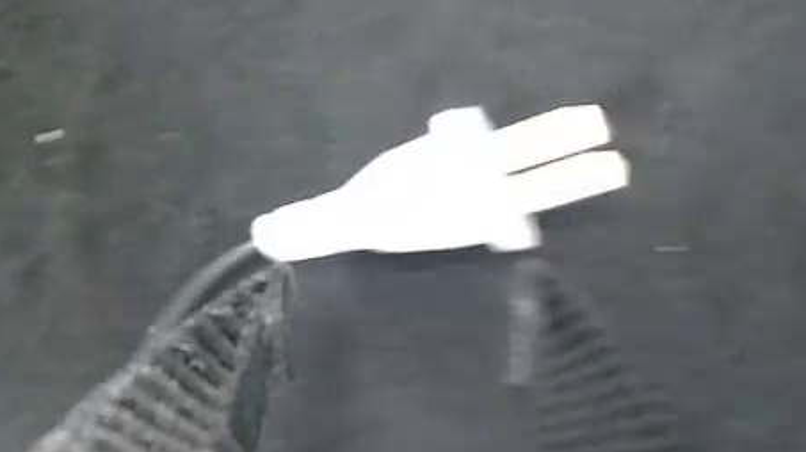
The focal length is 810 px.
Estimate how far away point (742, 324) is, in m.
0.130
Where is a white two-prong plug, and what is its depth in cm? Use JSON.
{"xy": [436, 187], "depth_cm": 12.8}
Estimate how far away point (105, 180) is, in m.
0.136
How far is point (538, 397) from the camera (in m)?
0.098
